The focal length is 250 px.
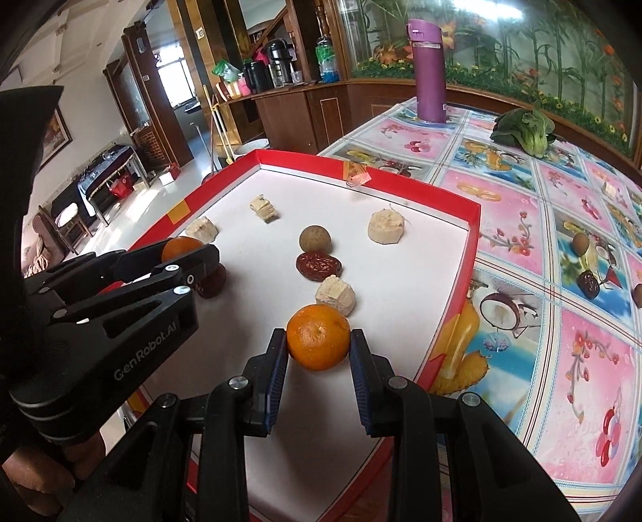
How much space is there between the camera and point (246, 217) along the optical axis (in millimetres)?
230

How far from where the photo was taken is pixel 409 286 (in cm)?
15.9

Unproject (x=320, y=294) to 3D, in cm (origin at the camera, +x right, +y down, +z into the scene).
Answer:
(0.1, 1.3, 14.4)

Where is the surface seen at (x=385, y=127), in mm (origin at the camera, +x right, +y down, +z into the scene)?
(116, -248, 363)

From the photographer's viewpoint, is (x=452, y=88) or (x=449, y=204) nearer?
(x=449, y=204)

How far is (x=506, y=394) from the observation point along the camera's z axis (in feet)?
0.329

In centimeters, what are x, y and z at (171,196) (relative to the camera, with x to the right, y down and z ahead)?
(-160.9, -82.4, 227.3)

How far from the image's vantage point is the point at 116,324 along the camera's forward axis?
0.206 feet

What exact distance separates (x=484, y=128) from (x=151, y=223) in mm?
2543

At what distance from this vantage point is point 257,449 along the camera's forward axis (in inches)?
4.15

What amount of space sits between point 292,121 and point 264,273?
4.829ft

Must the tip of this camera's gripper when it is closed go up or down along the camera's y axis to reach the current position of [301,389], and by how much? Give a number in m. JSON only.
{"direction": "down", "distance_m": 0.029}

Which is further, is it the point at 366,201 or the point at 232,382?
the point at 366,201

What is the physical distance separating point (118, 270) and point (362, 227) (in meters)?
0.183

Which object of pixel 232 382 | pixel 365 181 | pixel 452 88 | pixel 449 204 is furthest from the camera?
pixel 452 88

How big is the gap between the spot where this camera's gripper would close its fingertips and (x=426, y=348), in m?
0.063

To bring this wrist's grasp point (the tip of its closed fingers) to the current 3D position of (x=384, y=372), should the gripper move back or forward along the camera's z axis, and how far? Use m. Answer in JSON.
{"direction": "back", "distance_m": 0.041}

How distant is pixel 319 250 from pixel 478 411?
138 millimetres

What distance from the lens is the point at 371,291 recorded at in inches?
6.32

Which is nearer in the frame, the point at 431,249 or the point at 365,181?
the point at 431,249

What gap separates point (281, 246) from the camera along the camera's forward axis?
198 mm

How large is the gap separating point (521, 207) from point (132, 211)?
11.126 feet

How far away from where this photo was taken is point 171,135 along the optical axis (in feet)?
8.527

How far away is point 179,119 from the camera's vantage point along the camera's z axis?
3018 millimetres

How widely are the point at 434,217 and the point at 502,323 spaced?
4.36 inches

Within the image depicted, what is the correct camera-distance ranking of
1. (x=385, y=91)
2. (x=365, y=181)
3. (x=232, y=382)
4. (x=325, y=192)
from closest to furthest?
(x=232, y=382) < (x=365, y=181) < (x=325, y=192) < (x=385, y=91)

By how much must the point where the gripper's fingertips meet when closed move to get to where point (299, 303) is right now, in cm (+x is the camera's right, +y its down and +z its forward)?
(-1.3, -1.6, 3.2)
